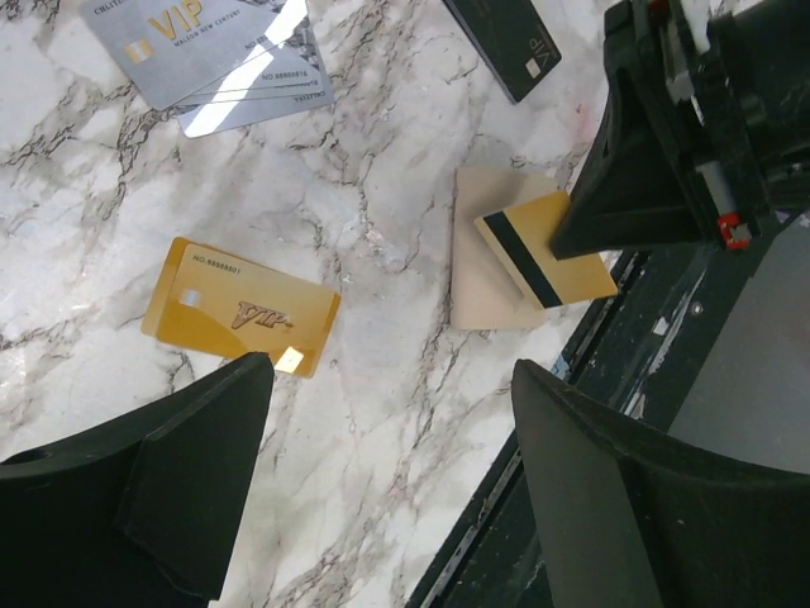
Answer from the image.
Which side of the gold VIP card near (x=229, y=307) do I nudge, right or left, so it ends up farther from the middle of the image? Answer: right
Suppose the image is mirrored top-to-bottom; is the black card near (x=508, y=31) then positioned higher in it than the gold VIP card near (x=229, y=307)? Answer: no
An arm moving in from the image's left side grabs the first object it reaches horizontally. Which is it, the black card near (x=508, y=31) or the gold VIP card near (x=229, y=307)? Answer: the gold VIP card
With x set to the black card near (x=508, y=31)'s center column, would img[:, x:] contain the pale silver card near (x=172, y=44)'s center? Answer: no
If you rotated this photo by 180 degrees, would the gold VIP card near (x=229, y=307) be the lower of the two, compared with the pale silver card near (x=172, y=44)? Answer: no
